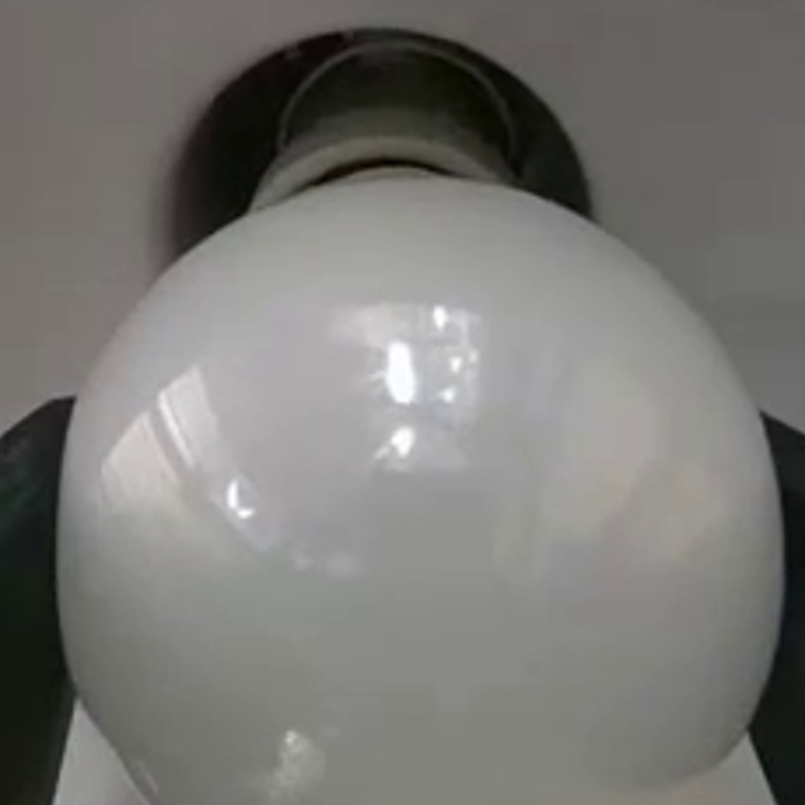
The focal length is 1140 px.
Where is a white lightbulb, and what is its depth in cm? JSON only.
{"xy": [418, 495], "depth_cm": 7.4}
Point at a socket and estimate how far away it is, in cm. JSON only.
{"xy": [383, 145], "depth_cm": 11.0}
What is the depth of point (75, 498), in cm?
8.4
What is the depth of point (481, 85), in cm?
11.9
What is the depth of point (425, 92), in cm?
11.6
